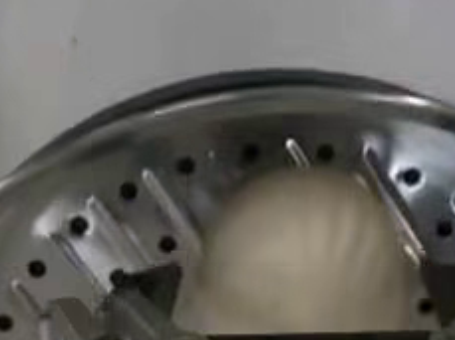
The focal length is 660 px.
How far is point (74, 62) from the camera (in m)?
0.376
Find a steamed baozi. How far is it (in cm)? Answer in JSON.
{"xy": [293, 251], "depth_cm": 22.8}
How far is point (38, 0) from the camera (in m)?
0.370
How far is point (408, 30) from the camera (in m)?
0.389
